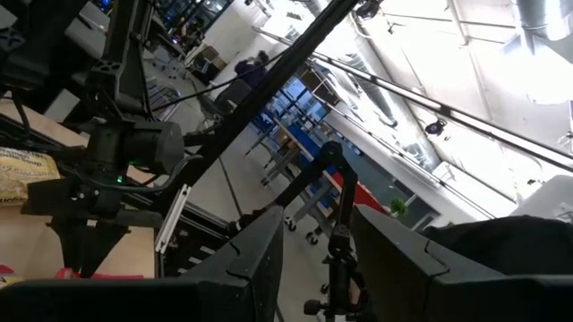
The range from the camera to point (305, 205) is 4.520 m.
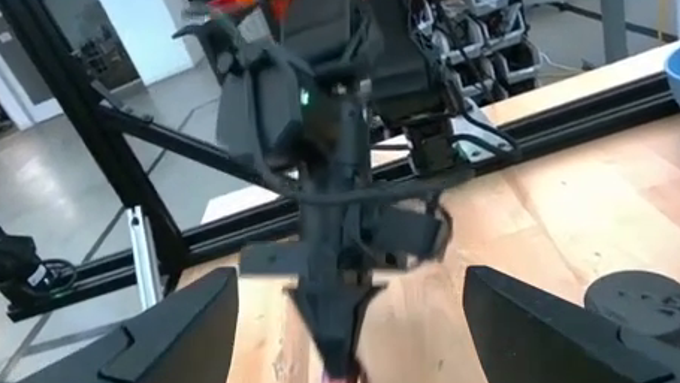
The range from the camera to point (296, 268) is 0.293 m.
